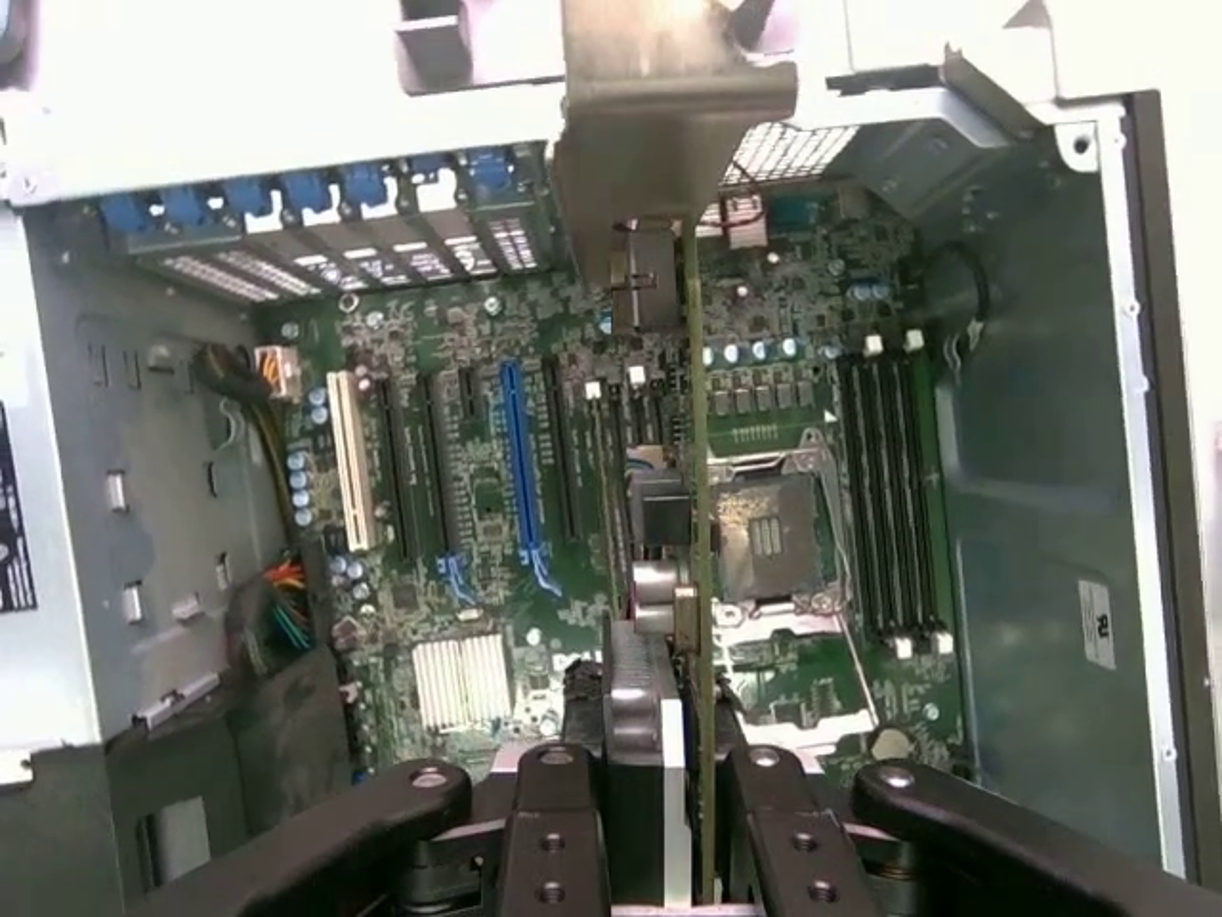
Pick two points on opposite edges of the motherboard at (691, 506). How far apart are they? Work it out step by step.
Real size ≈ 30.5 cm
Edge pixels: (329, 555), (938, 473)
Size in the image = √((938 − 329)² + (555 − 473)²) = 614 px
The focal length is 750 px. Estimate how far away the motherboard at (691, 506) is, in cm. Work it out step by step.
Distance from the camera = focal length × real size ÷ size in the image = 750 × 30.5 ÷ 614 = 37.3 cm
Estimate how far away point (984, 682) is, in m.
0.36
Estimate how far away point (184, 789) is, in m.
0.24
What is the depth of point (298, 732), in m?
0.31
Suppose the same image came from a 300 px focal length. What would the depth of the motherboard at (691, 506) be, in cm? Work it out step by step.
Distance from the camera = focal length × real size ÷ size in the image = 300 × 30.5 ÷ 614 = 14.9 cm
